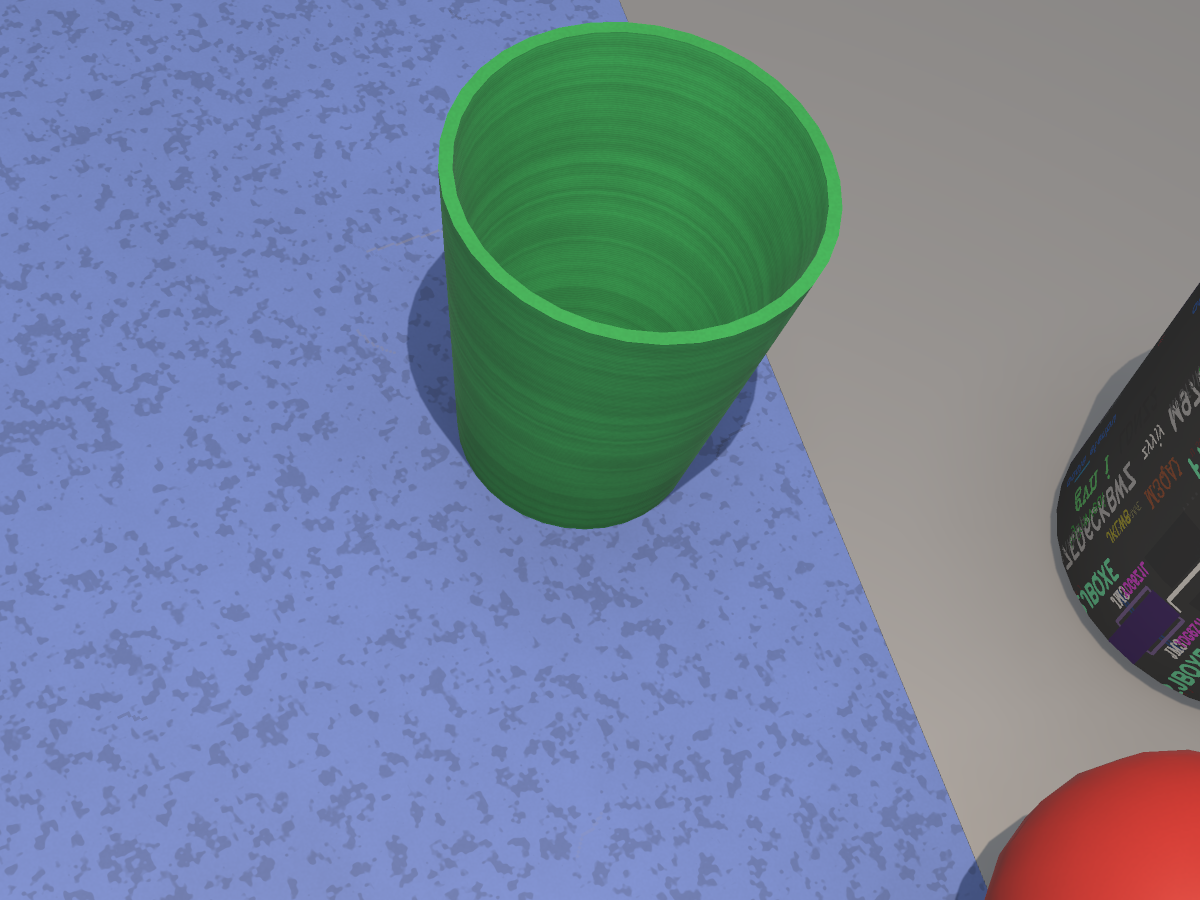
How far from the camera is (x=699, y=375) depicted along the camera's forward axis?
15.60 inches

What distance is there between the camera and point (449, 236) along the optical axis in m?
0.395

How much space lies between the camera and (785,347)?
20.00 inches

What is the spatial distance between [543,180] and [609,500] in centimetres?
7.8

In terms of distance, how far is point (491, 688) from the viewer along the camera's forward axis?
44.4cm

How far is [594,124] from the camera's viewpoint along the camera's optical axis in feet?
1.445

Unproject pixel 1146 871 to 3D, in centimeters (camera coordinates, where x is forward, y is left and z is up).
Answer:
(36.6, -10.5, -8.1)

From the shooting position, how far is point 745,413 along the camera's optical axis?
0.495m

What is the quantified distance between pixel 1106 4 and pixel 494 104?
264 mm

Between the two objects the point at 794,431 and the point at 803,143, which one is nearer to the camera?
the point at 803,143

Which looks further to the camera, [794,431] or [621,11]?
[621,11]

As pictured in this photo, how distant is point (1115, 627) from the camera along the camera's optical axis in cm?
46.5

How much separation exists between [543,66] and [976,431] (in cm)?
16.1

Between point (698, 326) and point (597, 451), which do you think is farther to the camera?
point (698, 326)

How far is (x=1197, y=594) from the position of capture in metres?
0.435

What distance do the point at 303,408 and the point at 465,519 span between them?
50 mm

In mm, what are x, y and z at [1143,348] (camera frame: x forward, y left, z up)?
(527, -151, 28)
